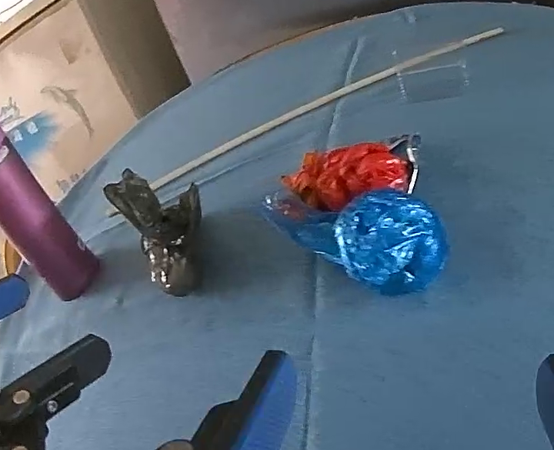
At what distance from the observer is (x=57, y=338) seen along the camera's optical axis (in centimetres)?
44.6

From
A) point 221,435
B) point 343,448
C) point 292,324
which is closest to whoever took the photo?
point 221,435

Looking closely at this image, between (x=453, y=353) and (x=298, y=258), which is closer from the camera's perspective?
(x=453, y=353)

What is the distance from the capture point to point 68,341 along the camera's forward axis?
0.43 meters

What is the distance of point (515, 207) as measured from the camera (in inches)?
12.77

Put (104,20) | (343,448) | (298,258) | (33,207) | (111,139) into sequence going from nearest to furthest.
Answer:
1. (343,448)
2. (298,258)
3. (33,207)
4. (104,20)
5. (111,139)

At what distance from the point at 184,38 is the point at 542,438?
0.97m

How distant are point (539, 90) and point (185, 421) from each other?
452mm

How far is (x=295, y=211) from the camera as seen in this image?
36.0 centimetres

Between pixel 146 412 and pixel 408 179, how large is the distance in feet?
0.89

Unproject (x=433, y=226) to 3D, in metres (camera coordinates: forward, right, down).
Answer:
(0.284, 0.098, 0.001)

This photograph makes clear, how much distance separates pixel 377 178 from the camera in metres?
0.34

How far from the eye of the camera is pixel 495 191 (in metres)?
0.34

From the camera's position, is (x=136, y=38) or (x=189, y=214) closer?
(x=189, y=214)

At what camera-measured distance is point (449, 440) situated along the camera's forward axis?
0.23 meters

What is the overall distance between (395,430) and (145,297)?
0.27 meters

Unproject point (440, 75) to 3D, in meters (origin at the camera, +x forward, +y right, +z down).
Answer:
(0.514, 0.185, -0.179)

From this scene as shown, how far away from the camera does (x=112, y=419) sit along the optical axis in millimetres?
339

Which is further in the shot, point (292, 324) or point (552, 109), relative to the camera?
point (552, 109)

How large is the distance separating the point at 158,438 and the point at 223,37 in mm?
824

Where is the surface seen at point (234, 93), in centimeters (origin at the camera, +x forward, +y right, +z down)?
(70.8, -7.2, -19.8)

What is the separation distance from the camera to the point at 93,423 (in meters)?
0.34

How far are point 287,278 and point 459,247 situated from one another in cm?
13.4
